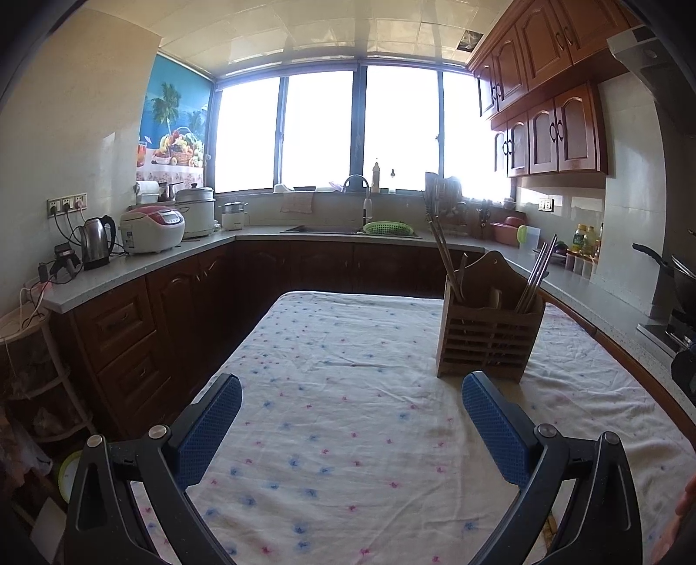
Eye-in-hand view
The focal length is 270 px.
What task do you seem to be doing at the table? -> Sorting chopsticks and utensils
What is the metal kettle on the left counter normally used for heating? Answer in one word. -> Water
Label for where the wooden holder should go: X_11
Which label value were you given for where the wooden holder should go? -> X_11
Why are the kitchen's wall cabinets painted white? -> The wall cabinets aren't white; they are reddish-brown wood.
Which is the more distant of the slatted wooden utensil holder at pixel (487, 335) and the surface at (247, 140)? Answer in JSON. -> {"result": "surface at (247, 140)"}
